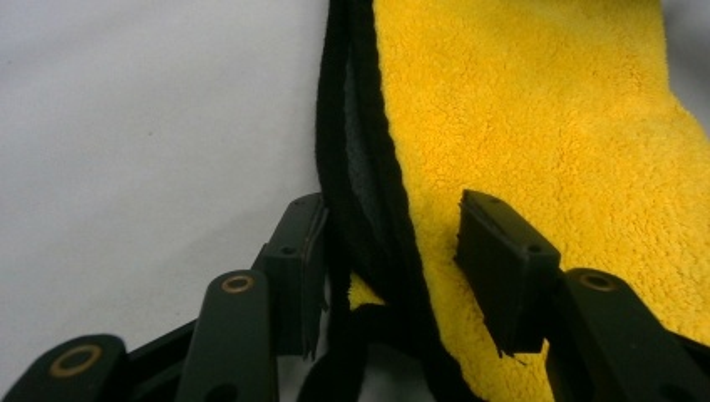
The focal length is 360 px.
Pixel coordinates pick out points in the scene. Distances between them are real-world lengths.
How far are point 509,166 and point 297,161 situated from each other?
0.071 meters

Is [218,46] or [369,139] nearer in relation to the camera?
[369,139]

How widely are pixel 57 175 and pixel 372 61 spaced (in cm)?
10.7

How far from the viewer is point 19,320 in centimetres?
9.2

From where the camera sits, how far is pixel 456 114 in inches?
4.96

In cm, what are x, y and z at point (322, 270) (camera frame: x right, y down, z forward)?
(-0.8, 1.6, 8.5)

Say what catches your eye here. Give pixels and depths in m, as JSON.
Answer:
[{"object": "cloth", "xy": [543, 126], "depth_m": 0.132}]

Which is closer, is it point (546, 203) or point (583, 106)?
point (546, 203)

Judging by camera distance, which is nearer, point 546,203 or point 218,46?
point 546,203

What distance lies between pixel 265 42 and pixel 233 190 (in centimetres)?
6.7

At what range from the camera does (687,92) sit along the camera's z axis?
17.4 cm

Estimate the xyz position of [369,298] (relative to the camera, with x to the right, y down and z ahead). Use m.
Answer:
(0.003, 0.024, 0.090)

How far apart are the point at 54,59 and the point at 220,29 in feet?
0.189

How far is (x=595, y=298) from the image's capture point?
0.202 ft

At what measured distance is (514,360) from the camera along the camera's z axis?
8.9 centimetres

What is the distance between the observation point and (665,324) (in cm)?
10.0

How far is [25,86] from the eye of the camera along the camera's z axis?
12.0 centimetres

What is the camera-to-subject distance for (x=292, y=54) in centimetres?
14.5
